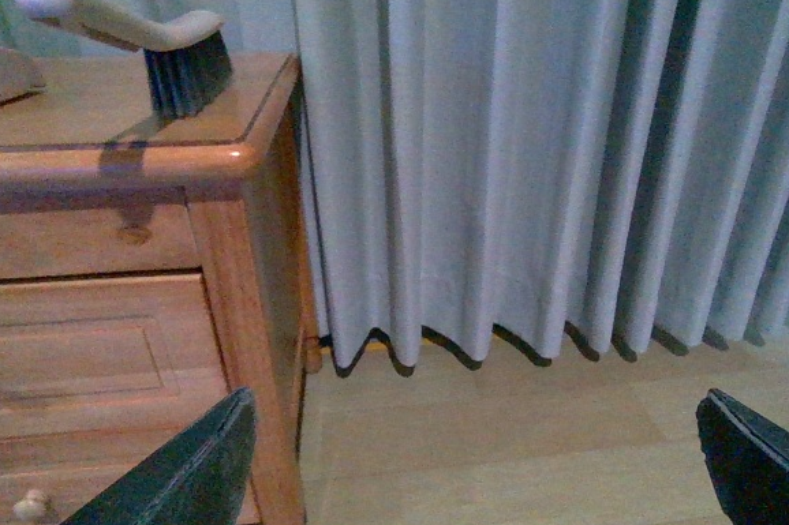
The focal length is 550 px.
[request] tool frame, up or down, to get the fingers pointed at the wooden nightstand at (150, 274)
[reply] down
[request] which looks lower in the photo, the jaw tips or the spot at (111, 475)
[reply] the spot at (111, 475)
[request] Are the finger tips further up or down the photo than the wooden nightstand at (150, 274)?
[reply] down
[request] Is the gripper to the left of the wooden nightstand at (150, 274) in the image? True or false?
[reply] false
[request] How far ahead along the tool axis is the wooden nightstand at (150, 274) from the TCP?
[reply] 0.294 m
